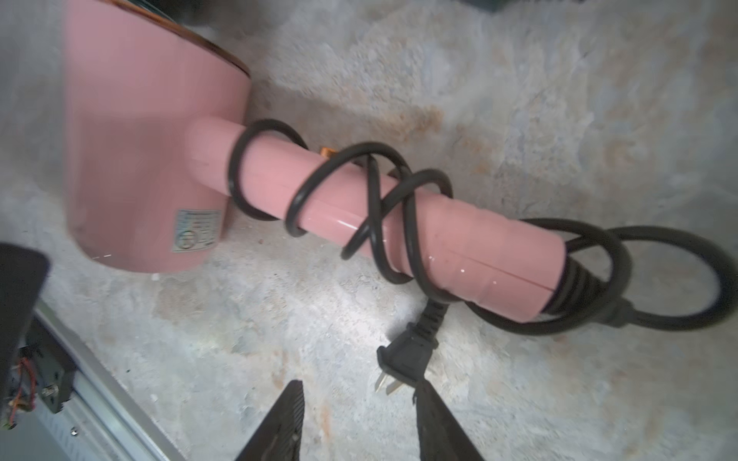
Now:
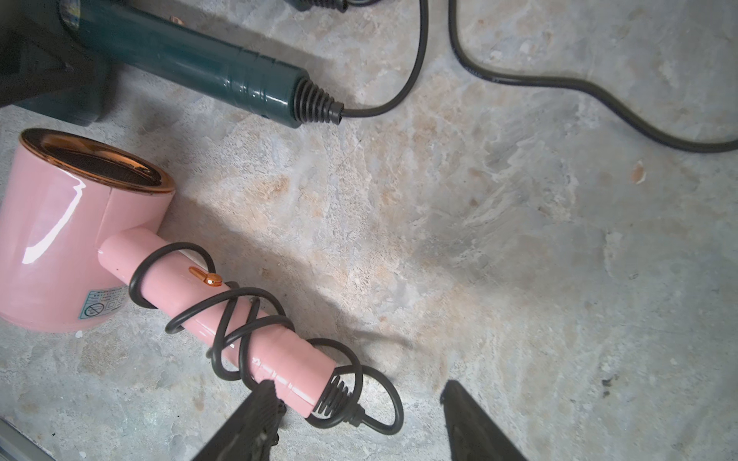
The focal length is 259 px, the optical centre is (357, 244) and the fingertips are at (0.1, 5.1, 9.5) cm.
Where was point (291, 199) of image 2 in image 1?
[442, 145]
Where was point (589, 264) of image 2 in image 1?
out of view
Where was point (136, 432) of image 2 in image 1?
[207, 391]
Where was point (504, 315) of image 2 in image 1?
out of view
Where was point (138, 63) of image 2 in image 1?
out of view
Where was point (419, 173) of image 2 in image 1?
[695, 116]
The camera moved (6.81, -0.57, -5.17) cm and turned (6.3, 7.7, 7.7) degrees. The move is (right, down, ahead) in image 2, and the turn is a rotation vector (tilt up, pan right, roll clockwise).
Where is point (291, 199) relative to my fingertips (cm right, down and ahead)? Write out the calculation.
Match in image 1: (442, 145)
Lens distortion: small
Without the rotation = (442, 145) rotated by (-6.3, -7.7, -7.7) degrees = (392, 171)
Parallax in x = 392 − 291 = 101 px
Pixels from centre = 392 − 357 = 35 px
Depth = (focal length × move right − pixels from centre × move ahead) / parallax = (259 × 6.81 − 35 × (-5.17)) / 101 = (1763.79 − (-180.95)) / 101 = 1944.74 / 101 = 19.3 cm
Right of the camera ≈ -4.9 cm
Down from the camera ≈ -3.1 cm
From the fingertips = (right, down, depth) − fingertips = (-4.9, -3.1, 19.3) − (0.1, 5.1, 9.5) = (-5.0, -8.2, 9.8) cm
If I closed now, would that point be between the fingertips? no
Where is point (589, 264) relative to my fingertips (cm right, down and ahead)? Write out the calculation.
Match in image 1: out of view, so can't triangulate
Depth by eye ≈ 15.5 cm
Right of the camera = (x − centre x) × depth / focal length = (589 − 357) × 15.5 / 259 = 13.9 cm
Down from the camera = (y − centre y) × depth / focal length = (264 − 244) × 15.5 / 259 = 1.2 cm
From the fingertips = (right, down, depth) − fingertips = (13.9, 1.2, 15.5) − (0.1, 5.1, 9.5) = (13.8, -3.9, 6.0) cm
If I closed now, would that point be between the fingertips? no
